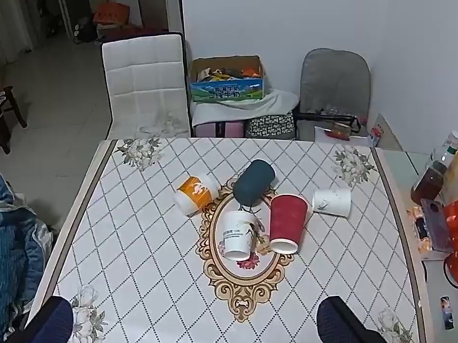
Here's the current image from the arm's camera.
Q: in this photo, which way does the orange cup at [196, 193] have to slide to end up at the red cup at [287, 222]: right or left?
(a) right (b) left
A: (a)
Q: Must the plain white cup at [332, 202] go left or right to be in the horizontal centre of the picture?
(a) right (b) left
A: (b)
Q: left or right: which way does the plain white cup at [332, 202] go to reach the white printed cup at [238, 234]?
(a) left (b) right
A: (a)
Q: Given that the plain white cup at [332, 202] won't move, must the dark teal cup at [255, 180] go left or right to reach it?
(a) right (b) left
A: (a)
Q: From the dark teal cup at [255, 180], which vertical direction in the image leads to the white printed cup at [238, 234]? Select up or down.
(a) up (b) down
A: (b)
